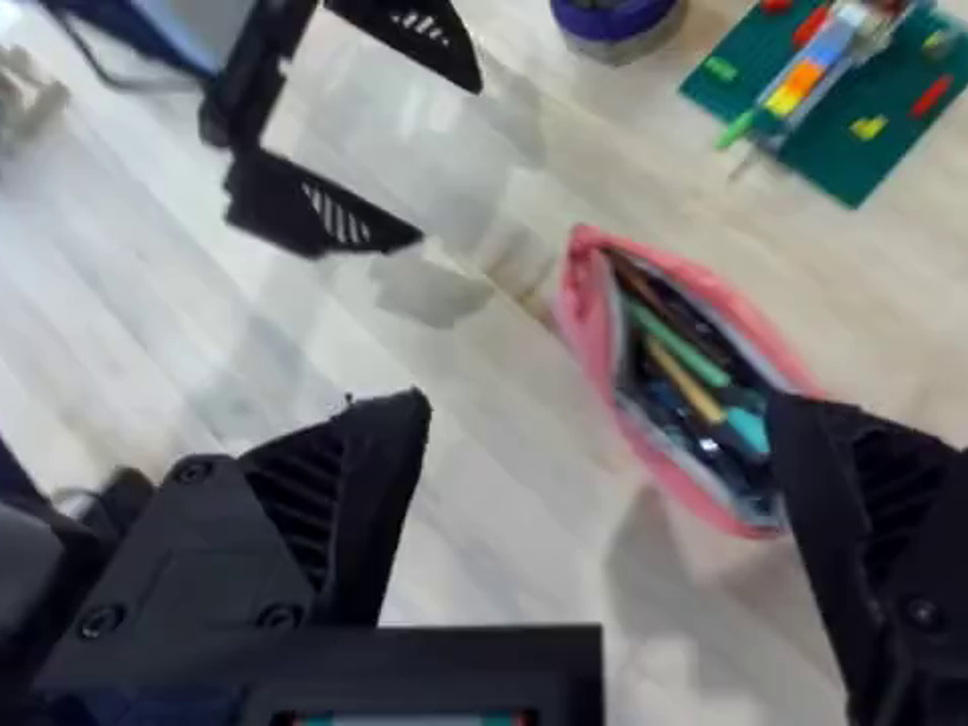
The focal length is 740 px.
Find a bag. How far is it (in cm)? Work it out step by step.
Pixel: (684, 355)
Edge pixels: (578, 226), (769, 473)
Size in pixels = sqrt((769 - 578)**2 + (473 - 226)**2) = 312 px
Physical size ~ 19.0 cm
Depth = focal length * physical size / size in pixels = 740 * 19.0 / 312 = 45.1 cm
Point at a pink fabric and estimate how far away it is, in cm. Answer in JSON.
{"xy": [579, 303], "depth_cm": 45.4}
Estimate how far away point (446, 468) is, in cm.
52.0
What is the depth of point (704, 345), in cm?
46.6
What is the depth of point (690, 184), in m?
0.537
